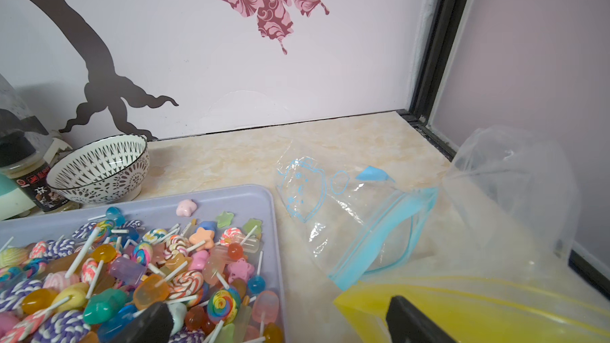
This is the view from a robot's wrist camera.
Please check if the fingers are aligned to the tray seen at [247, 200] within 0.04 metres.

no

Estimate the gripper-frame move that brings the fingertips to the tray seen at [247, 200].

left 0.045 metres; down 0.065 metres; forward 0.200 metres

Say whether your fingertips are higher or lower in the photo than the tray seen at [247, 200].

lower

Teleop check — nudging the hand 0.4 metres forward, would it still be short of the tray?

no

